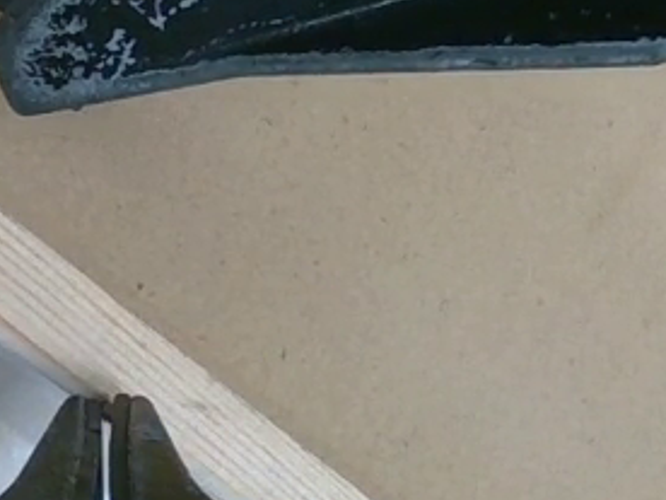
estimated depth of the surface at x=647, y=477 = 26 centimeters
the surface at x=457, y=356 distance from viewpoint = 21 centimeters
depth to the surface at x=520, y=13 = 12 centimeters
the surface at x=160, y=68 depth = 12 centimeters
